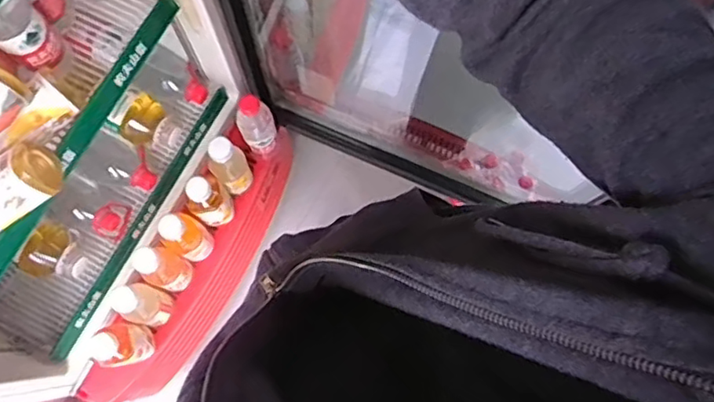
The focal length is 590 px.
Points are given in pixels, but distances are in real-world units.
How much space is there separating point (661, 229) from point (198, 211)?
88.8 cm

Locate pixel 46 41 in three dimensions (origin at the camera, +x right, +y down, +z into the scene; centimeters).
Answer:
(-38.9, -20.0, 74.1)

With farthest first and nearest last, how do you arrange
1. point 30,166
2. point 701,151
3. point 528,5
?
point 30,166 > point 528,5 > point 701,151

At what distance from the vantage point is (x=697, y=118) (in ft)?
0.85

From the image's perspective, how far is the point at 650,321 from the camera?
0.670 feet

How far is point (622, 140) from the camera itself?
28.0 cm

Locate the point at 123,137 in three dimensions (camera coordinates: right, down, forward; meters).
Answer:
(-0.413, -0.112, 1.045)

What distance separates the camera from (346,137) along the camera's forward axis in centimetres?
115.0

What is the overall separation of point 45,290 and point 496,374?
99.3cm

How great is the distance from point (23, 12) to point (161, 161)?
42.2 centimetres

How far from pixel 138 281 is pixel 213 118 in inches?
13.13

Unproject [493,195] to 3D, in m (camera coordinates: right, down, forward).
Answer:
(0.262, -0.011, 1.138)

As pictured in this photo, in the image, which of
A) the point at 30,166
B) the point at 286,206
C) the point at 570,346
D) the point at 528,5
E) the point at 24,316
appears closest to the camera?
the point at 570,346

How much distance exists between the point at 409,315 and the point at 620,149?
131 millimetres

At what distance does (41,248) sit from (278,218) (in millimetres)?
582

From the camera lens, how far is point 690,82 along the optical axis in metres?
0.27

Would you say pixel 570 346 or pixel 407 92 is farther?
pixel 407 92

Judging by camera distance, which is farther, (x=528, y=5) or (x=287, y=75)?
(x=287, y=75)

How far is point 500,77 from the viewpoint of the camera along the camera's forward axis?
1.160 feet

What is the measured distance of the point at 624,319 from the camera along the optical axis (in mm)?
211

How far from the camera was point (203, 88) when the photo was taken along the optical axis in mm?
1096

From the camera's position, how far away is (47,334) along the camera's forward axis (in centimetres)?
102.6

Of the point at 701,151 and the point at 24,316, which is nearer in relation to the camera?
the point at 701,151
